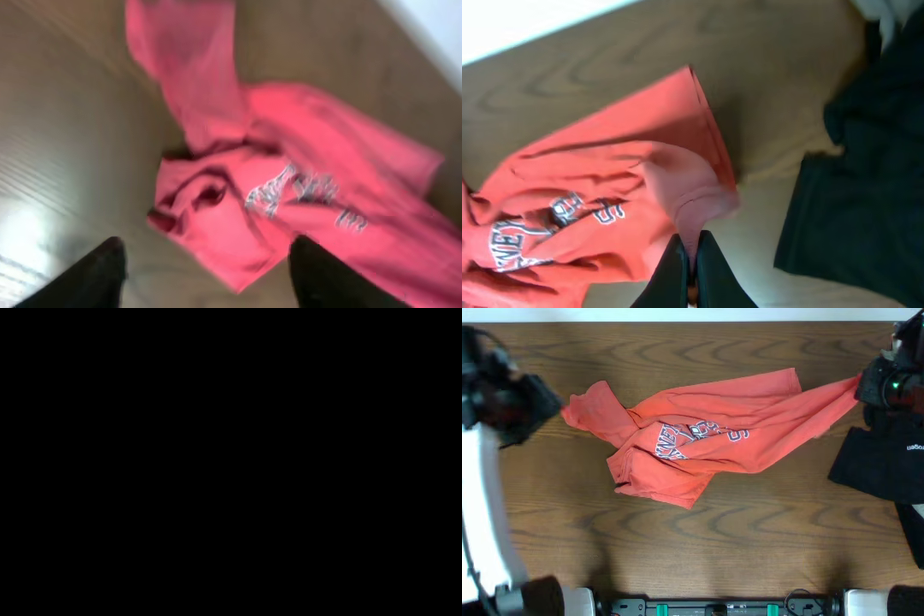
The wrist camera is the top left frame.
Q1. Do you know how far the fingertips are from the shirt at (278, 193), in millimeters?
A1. 326

